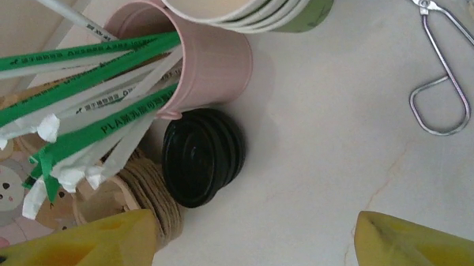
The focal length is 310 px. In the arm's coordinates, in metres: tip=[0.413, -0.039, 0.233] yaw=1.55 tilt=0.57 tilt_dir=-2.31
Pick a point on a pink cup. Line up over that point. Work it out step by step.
Pink cup: at (216, 54)
Where the gripper would land: (357, 129)
Error right in the picture ≈ -0.109 m
Error up in the picture ≈ 0.067 m
Picture right, in the arm's axes = (cos(yaw), sin(yaw)) = (cos(1.55), sin(1.55)) = (0.021, 1.000)
Picture up, in the arm's axes = (-sin(yaw), cos(yaw)) = (-1.000, 0.021)
Move = error right × picture right + error up × picture up = -0.109 × (0.021, 1.000) + 0.067 × (-1.000, 0.021) = (-0.069, -0.108) m
Goal = tip + move = (0.413, -0.039) + (-0.069, -0.108) = (0.344, -0.147) m
Length of the move = √((-0.069)² + (-0.108)²) = 0.128 m
Lined up before moving (within 0.02 m)? 0.128 ≥ 0.02, so no
